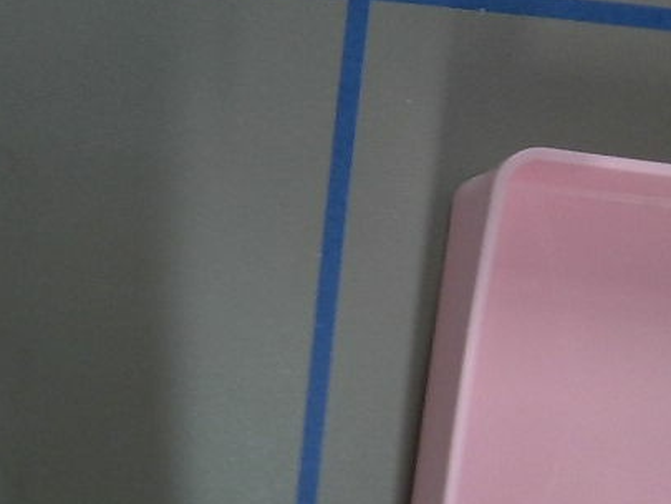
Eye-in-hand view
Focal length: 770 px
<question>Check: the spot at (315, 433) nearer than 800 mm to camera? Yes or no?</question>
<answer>yes</answer>
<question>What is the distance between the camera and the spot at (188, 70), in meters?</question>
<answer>about 0.351 m</answer>
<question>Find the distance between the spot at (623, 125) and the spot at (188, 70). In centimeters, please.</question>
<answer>about 20.3 cm</answer>
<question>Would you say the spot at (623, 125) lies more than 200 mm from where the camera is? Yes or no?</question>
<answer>yes</answer>
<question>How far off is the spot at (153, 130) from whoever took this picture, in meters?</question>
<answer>about 0.353 m</answer>
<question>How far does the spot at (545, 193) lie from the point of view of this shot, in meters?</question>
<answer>about 0.363 m</answer>
